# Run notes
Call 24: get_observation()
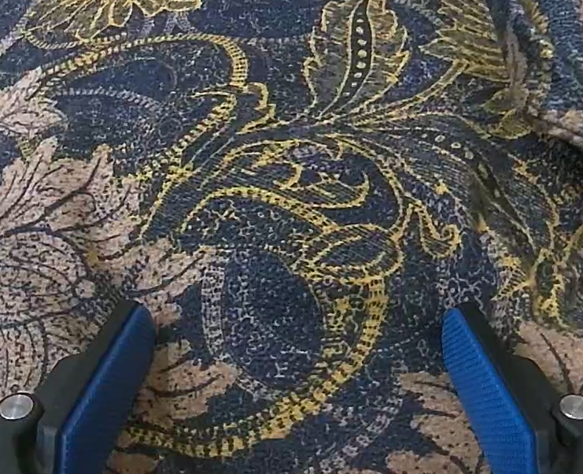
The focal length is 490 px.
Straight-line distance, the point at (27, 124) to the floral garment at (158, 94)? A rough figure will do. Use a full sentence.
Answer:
The actual distance between the point at (27, 124) and the floral garment at (158, 94) is close to 50mm.
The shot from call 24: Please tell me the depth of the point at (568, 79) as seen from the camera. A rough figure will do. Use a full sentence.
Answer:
The depth of the point at (568, 79) is 103mm.
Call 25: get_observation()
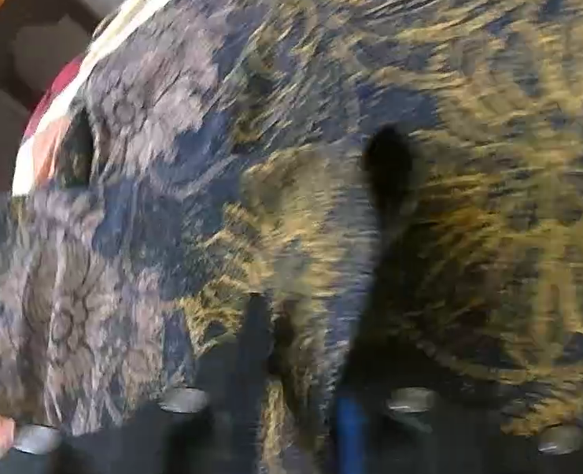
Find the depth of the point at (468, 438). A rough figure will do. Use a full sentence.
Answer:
Looking through the camera, the point at (468, 438) is about 69mm away.
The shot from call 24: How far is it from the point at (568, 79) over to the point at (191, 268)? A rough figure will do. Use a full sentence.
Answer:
In the real scene, the point at (568, 79) and the point at (191, 268) are separated by 107mm, point to point.
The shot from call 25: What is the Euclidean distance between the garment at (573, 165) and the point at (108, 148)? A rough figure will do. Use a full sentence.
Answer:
Going straight from the garment at (573, 165) to the point at (108, 148) covers 204mm.
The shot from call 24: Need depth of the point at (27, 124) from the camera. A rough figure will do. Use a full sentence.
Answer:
The range from the camera to the point at (27, 124) is 150mm.
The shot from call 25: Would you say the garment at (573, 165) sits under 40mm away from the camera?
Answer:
No.
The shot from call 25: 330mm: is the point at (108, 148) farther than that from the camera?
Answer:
No.
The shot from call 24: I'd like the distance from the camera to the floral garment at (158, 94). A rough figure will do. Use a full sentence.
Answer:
Measured from the camera, the floral garment at (158, 94) is 152mm away.
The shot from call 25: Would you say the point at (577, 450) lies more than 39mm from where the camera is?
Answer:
Yes.
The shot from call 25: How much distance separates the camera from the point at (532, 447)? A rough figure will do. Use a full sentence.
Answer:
The picture puts the point at (532, 447) at a depth of 68mm.
